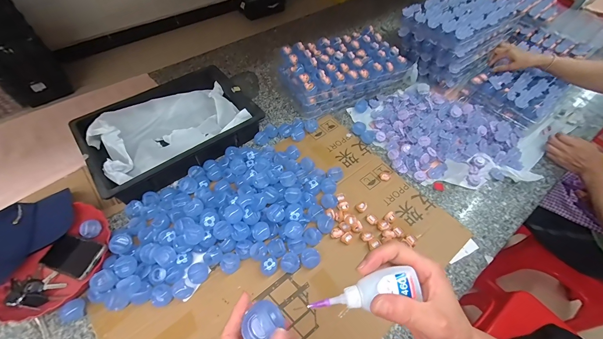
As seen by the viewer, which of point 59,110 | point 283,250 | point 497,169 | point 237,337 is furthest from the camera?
point 59,110

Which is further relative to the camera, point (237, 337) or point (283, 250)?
point (283, 250)

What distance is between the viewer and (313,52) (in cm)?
88.7

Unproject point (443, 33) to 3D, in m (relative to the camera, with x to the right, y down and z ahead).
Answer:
(0.447, -0.427, 0.841)

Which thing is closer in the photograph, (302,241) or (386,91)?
(302,241)

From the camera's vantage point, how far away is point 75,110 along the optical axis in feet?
2.94

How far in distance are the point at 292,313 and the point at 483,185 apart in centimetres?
61.3

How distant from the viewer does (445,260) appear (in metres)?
0.63

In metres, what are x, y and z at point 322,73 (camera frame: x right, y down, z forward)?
(0.064, -0.294, 0.822)

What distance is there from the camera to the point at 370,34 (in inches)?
36.95

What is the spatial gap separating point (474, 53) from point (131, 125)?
1105mm

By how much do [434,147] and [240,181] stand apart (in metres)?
0.58

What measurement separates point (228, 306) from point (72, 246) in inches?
16.29

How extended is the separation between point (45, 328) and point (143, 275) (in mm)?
208

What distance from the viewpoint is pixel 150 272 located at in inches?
22.27

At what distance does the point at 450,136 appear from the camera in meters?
0.82

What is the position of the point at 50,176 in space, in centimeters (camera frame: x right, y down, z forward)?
(-68.7, 1.9, 73.2)

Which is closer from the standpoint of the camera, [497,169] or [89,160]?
[89,160]

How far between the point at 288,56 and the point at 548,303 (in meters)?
1.65

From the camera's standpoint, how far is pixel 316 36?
3.957 feet

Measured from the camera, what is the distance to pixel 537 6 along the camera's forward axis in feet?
3.37

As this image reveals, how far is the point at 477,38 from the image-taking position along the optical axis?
0.88 metres

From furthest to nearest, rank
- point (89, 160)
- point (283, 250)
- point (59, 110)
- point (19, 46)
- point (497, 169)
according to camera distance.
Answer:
point (19, 46) → point (59, 110) → point (497, 169) → point (89, 160) → point (283, 250)
